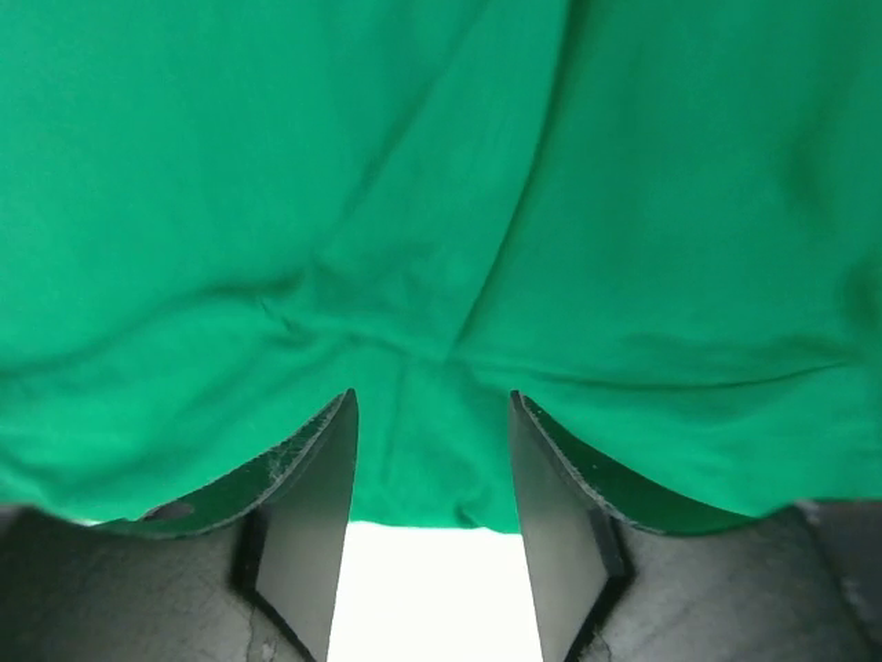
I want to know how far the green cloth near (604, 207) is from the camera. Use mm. 186mm.
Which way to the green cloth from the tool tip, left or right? Right.
